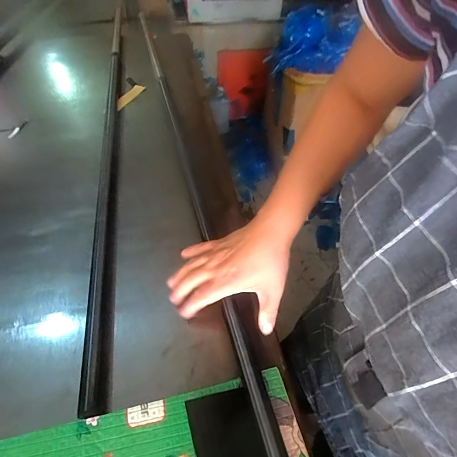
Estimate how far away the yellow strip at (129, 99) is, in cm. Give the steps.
Edges: (117, 109), (145, 86)
True size ≈ 8.3 cm
Size in the image = √((145 − 117)² + (109 − 86)²) = 36 px
Focal length ≈ 320 px
Distance from the camera = focal length × true size / size in the image = 320 × 8.3 / 36 = 73.8 cm
